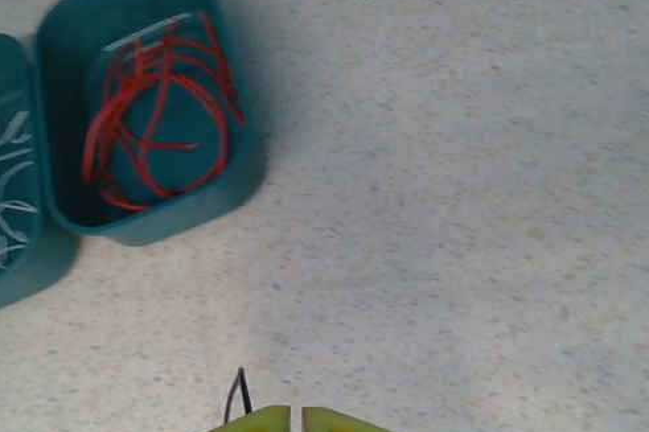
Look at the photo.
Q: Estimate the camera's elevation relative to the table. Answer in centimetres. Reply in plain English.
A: It's 35.2 centimetres up.
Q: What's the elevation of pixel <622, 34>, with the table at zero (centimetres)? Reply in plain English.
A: Its height is 0.0 centimetres.
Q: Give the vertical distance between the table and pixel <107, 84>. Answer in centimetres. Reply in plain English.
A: It's 1.7 centimetres up.
